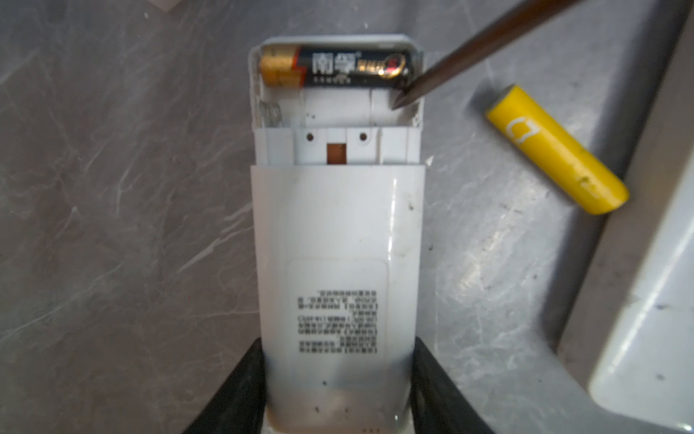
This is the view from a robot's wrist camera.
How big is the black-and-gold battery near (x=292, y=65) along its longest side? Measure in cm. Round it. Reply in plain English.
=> At full length, the black-and-gold battery near (x=292, y=65) measures close to 4 cm.
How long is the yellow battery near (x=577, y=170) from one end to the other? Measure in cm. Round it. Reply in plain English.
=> At full length, the yellow battery near (x=577, y=170) measures close to 4 cm.
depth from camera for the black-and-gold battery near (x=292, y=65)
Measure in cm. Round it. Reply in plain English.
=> Looking through the camera, the black-and-gold battery near (x=292, y=65) is about 7 cm away.
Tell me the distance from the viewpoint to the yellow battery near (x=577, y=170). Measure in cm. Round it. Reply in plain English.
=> The yellow battery near (x=577, y=170) sits 7 cm from the camera.
